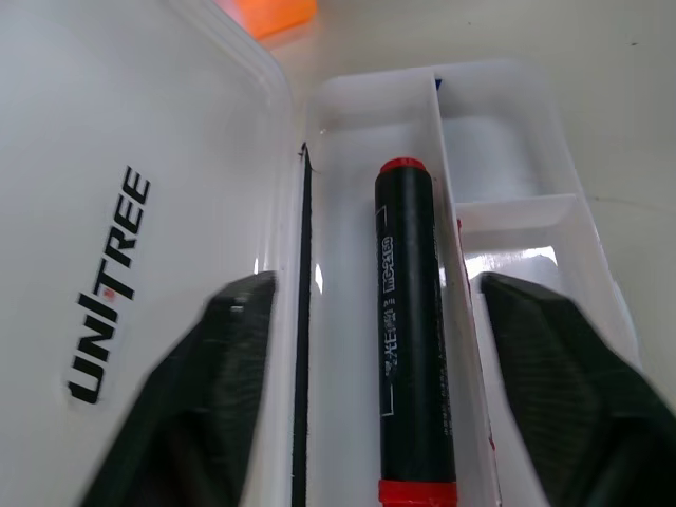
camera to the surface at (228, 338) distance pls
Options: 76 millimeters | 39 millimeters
76 millimeters
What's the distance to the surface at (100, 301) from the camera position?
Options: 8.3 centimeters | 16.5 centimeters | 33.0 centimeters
8.3 centimeters
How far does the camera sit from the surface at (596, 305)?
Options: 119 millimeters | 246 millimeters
119 millimeters
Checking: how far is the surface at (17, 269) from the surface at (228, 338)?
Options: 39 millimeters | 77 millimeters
39 millimeters
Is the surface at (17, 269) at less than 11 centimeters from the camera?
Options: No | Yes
Yes
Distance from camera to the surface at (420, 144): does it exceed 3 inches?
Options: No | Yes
Yes
